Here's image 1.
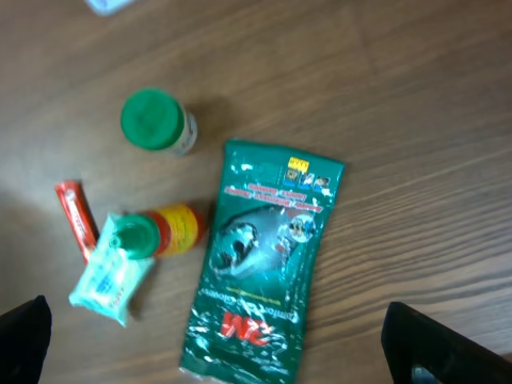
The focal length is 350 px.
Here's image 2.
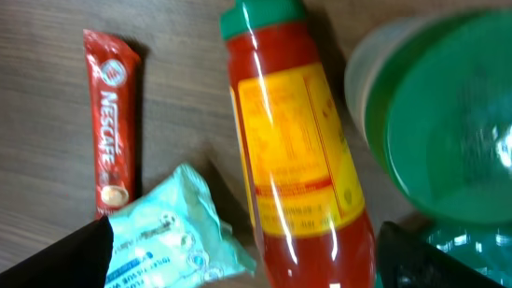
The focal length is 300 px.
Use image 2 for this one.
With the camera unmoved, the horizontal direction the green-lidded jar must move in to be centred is left.
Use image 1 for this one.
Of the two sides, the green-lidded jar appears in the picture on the left.
